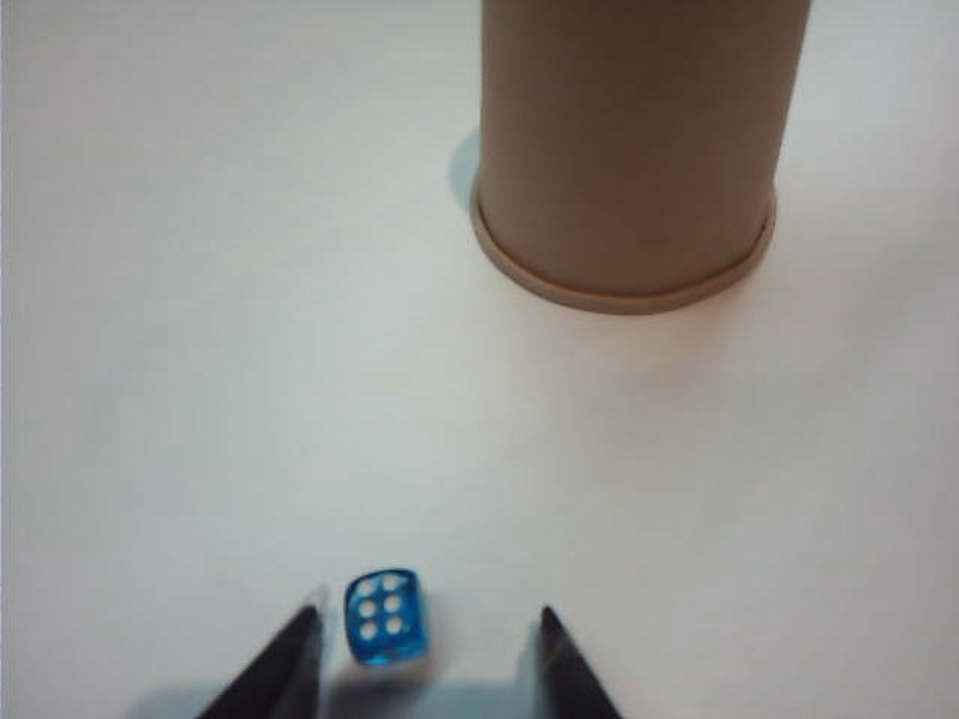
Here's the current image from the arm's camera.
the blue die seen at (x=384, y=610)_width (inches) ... 0.5
